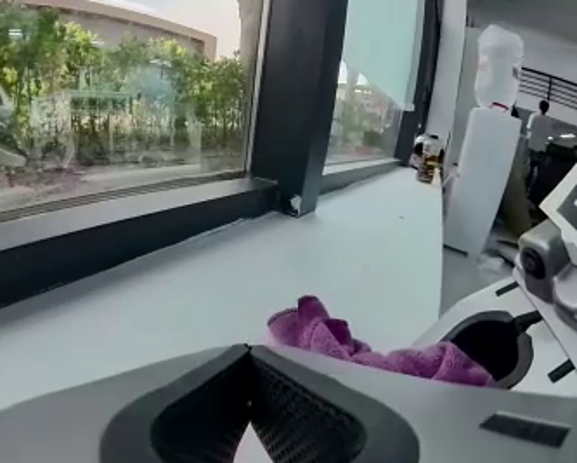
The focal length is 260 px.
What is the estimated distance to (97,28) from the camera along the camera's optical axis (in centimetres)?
19.7

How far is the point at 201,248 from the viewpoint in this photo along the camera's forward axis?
300 millimetres

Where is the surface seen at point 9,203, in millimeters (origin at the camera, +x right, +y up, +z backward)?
(-281, 26, -178)

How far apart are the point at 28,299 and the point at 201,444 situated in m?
0.214

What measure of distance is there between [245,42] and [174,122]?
198 mm

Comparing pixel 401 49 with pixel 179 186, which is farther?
pixel 401 49

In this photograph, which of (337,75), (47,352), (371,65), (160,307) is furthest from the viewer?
(371,65)

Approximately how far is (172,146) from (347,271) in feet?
0.965

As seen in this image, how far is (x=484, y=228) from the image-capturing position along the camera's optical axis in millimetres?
1411

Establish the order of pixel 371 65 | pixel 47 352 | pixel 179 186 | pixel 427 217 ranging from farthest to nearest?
pixel 371 65 → pixel 427 217 → pixel 179 186 → pixel 47 352

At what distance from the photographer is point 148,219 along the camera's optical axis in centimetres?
24.7

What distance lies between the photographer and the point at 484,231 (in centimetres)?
141.4

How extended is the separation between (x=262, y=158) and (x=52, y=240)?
1.164 ft

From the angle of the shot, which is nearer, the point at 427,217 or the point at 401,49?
the point at 427,217

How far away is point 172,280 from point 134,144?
0.189 meters

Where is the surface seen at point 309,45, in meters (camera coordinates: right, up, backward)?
(0.040, 0.285, -0.356)

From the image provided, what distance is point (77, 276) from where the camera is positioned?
7.67 inches

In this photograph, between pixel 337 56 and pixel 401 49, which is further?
pixel 401 49

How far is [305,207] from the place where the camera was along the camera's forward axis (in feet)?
1.518

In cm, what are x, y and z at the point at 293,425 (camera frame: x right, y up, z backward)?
(0.3, -6.3, -7.6)

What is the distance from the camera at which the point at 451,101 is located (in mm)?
2154

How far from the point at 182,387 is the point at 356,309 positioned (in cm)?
21.9

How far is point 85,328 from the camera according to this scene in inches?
6.21
